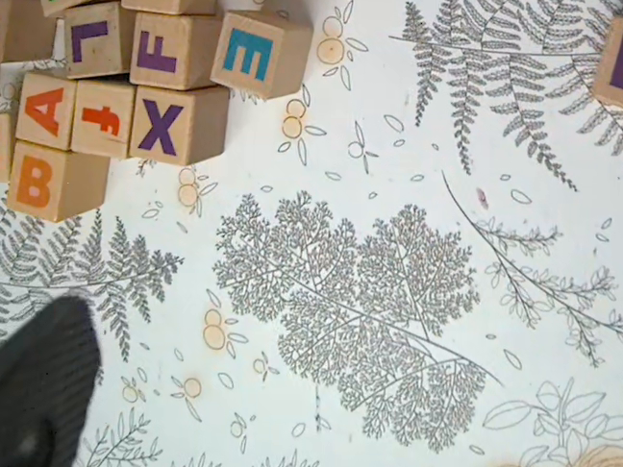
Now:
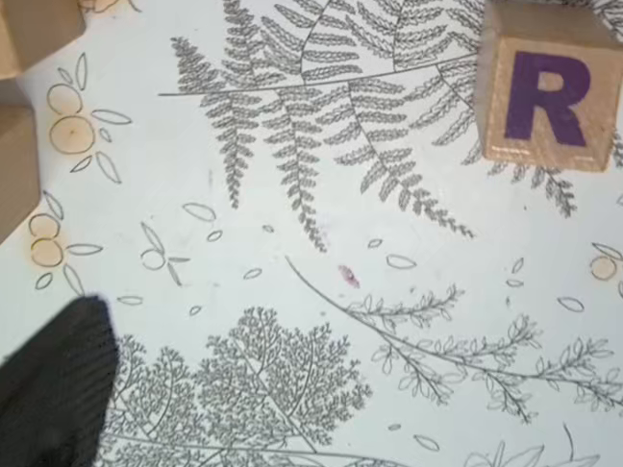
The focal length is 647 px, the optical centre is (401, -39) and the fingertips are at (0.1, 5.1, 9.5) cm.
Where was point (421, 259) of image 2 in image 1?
[536, 199]
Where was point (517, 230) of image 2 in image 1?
[610, 194]
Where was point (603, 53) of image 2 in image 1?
out of view
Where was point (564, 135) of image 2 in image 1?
out of view
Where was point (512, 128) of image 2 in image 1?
[615, 79]
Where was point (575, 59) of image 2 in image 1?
out of view
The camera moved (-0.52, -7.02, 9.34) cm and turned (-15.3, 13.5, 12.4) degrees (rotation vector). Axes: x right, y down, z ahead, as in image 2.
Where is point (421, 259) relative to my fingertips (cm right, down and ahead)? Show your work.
Match in image 1: (536, 199)
Lens distortion: small
Without the rotation = (536, 199) rotated by (15.3, -13.5, -12.4) degrees = (405, -2)
Parallax in y = -2 - 259 = -261 px
Pixels from centre = -2 - (-39) = 37 px
Depth = (focal length · move down - pixels from centre · move ahead) / parallax = (647 · (-7.02) - 37 · 9.34) / (-261) = (-4541.94 - 345.58) / (-261) = -4887.52 / (-261) = 18.7 cm
Right of the camera ≈ 0.6 cm
Down from the camera ≈ 8.1 cm
From the fingertips = (right, down, depth) - fingertips = (0.6, 8.1, 18.7) - (0.1, 5.1, 9.5) = (0.5, 3.0, 9.2) cm
Is that point where the fingertips would close? no
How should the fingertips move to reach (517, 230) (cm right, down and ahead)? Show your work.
Match in image 1: (610, 194)
Lens distortion: small
Without the rotation = (610, 194) rotated by (15.3, -13.5, -12.4) degrees = (468, -23)
Parallax in y = -23 - 230 = -253 px
Pixels from centre = -23 - (-39) = 16 px
Depth = (focal length · move down - pixels from centre · move ahead) / parallax = (647 · (-7.02) - 16 · 9.34) / (-253) = (-4541.94 - 149.44) / (-253) = -4691.38 / (-253) = 18.5 cm
Right of the camera ≈ 3.3 cm
Down from the camera ≈ 7.2 cm
From the fingertips = (right, down, depth) - fingertips = (3.3, 7.2, 18.5) - (0.1, 5.1, 9.5) = (3.2, 2.1, 9.0) cm
Is that point where the fingertips would close? no
